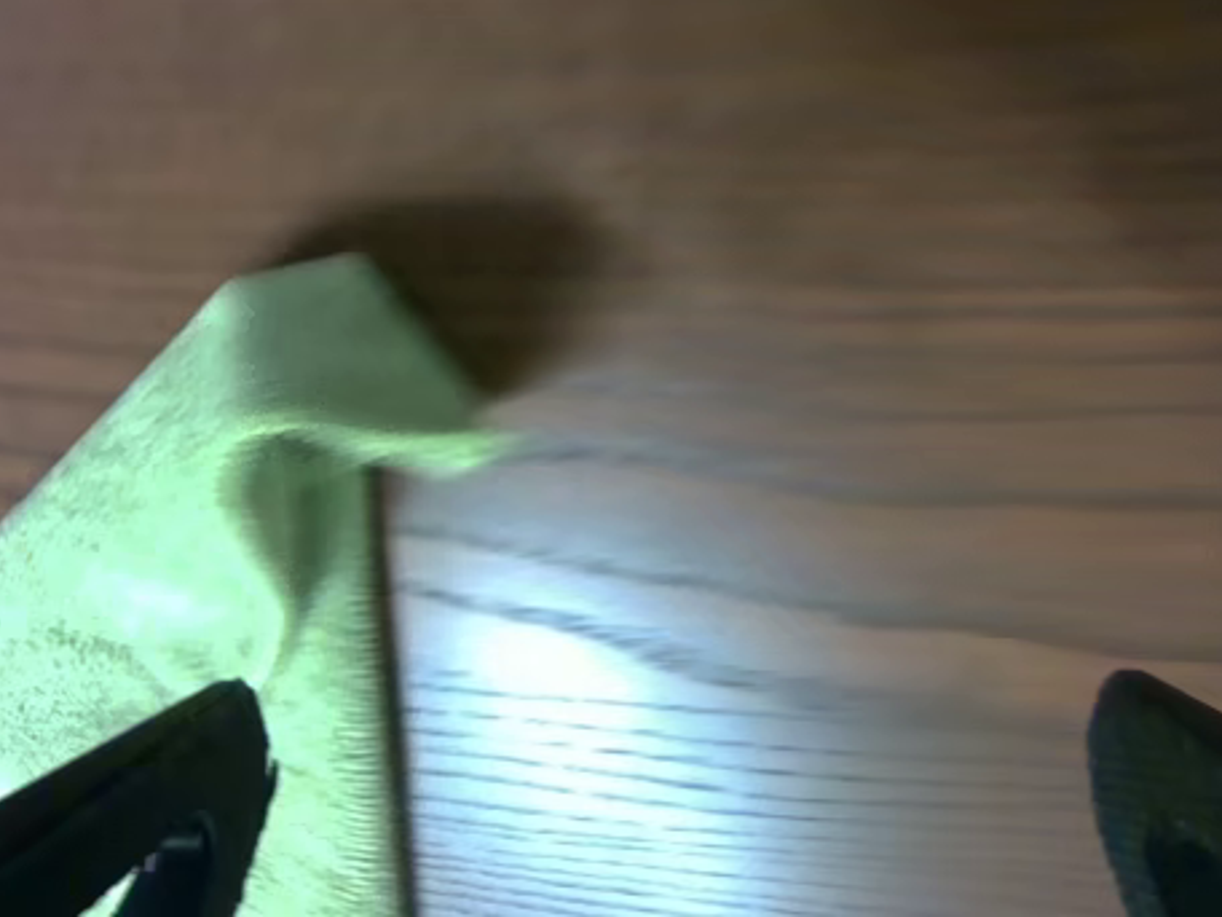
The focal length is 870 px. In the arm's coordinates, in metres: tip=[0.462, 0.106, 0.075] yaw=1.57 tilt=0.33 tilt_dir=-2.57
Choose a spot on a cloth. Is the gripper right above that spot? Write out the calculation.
Cloth: pixel (172, 577)
Where the gripper would land: (738, 539)
Gap right in the image ≈ -0.136 m
Gap up in the image ≈ -0.019 m
Image right, in the arm's axes = (cos(yaw), sin(yaw)) = (cos(1.57), sin(1.57)) = (0.001, 1.000)
Image up, in the arm's axes = (-sin(yaw), cos(yaw)) = (-1.000, 0.001)
Move = gap right * image right + gap up * image up = -0.136 * (0.001, 1.000) + (-0.019) * (-1.000, 0.001) = (0.019, -0.136) m
Target = tip + move = (0.462, 0.106) + (0.019, -0.136) = (0.481, -0.030) m
Length of the move = sqrt(0.019^2 + (-0.136)^2) = 0.137 m
Lined up (within 0.02 m)? 0.137 >= 0.02, so no
